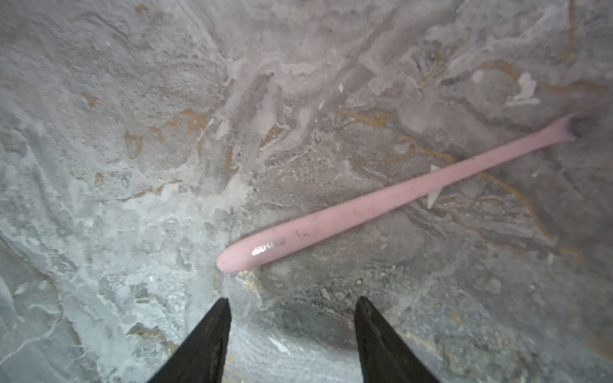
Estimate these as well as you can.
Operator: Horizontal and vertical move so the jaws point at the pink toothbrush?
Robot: 0.5cm left, 1.6cm up.
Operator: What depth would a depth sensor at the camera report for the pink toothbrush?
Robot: 11.2cm.
